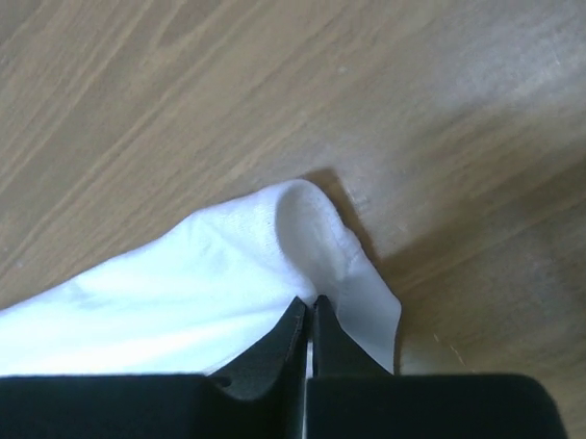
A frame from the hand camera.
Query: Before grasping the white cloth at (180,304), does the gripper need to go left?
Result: Yes
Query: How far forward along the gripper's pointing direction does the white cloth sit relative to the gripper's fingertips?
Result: 1.3 cm
